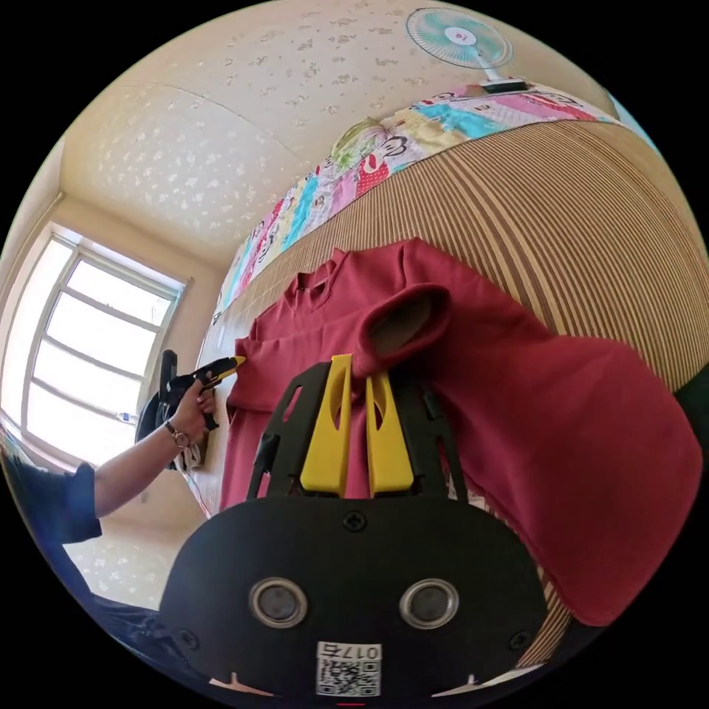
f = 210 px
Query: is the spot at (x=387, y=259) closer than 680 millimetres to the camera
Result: yes
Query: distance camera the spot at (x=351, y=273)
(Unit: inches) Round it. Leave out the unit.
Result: 14
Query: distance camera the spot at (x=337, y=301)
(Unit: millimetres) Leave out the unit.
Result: 380
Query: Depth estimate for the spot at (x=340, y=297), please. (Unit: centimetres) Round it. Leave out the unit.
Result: 38
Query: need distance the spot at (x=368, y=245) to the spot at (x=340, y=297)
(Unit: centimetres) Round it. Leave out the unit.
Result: 13
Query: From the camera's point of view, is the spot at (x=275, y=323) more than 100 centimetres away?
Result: no
